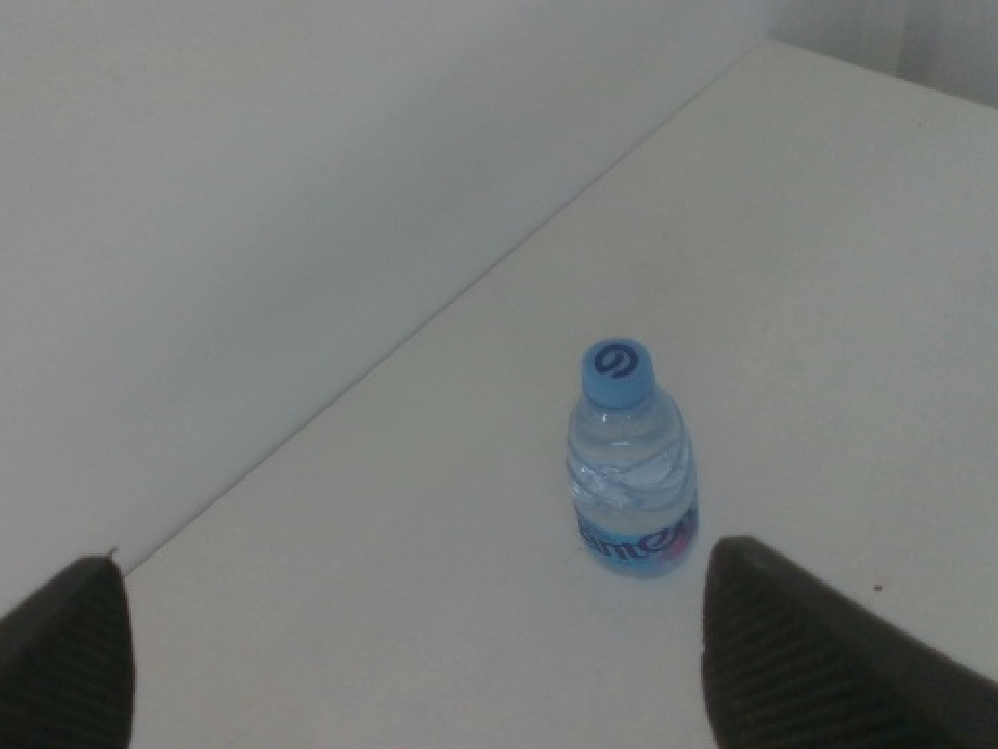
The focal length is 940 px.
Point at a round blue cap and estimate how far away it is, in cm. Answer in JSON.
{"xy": [616, 367], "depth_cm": 42.4}
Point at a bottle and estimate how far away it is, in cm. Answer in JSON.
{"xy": [628, 444], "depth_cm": 43.6}
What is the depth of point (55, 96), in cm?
44.4
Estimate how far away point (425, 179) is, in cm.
63.0
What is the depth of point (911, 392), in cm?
56.3
